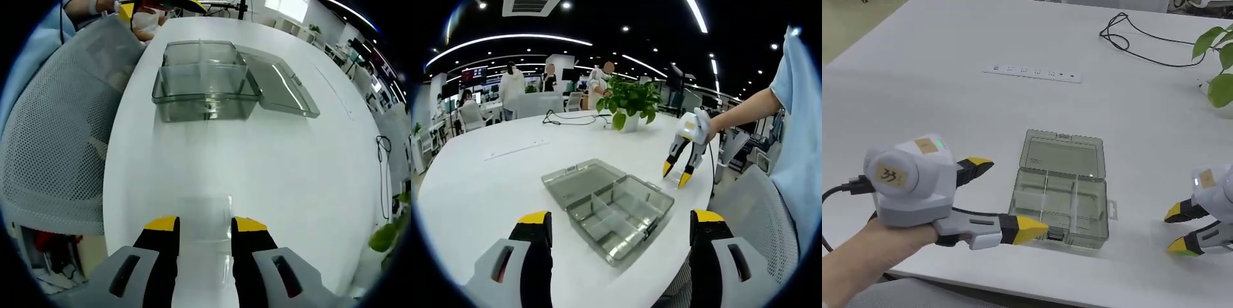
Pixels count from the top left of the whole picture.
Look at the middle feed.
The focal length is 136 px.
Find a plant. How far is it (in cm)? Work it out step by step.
Pixel: (631, 103)
Opposite edges: (600, 100), (657, 109)
Apparent size = √((657 − 600)² + (109 − 100)²) = 58 px
Physical size ≈ 30.5 cm
Depth = focal length × physical size / apparent size = 136 × 30.5 / 58 = 71.5 cm
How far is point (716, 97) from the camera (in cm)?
426.3
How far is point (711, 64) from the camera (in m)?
3.072
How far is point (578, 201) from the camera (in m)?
0.211
